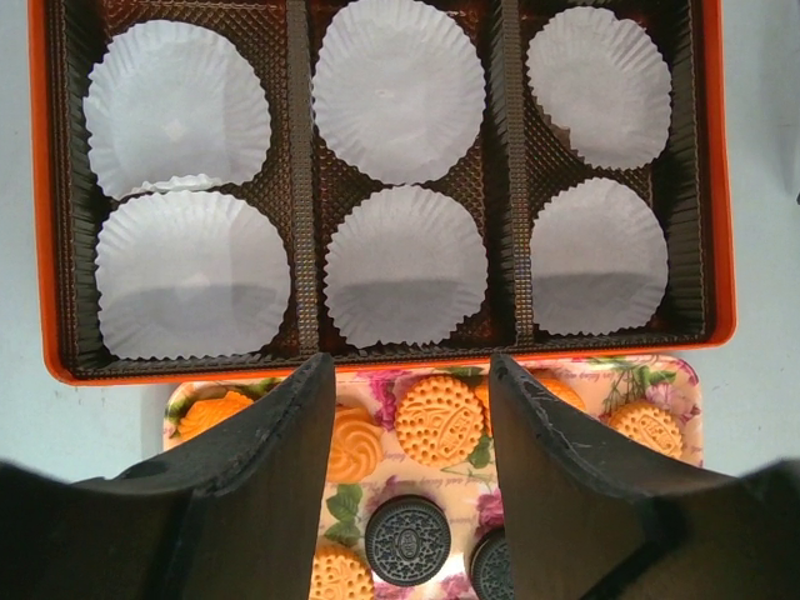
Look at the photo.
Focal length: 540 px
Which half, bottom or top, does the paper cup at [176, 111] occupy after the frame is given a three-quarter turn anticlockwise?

top

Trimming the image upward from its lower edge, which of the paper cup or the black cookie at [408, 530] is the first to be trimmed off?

the black cookie

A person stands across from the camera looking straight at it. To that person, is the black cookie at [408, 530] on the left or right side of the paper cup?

left

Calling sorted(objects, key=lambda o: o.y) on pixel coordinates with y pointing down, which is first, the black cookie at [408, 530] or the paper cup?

the paper cup

